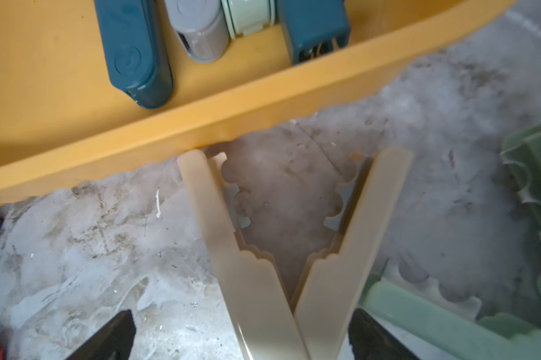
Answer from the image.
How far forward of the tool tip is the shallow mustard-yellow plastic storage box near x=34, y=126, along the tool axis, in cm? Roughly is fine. 11 centimeters
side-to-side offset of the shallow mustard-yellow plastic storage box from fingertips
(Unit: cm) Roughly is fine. Left 16 centimeters
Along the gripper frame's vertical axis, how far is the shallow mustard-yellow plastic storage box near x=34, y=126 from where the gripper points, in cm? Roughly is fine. Up 6 centimeters
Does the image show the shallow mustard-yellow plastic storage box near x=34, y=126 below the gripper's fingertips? No
